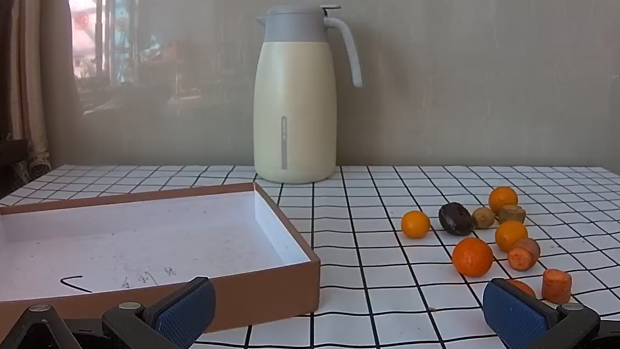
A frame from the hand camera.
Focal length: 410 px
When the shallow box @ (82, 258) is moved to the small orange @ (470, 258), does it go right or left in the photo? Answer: Right.
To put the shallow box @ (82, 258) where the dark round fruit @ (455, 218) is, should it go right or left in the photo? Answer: Right.
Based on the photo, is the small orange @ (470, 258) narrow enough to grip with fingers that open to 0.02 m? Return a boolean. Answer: False
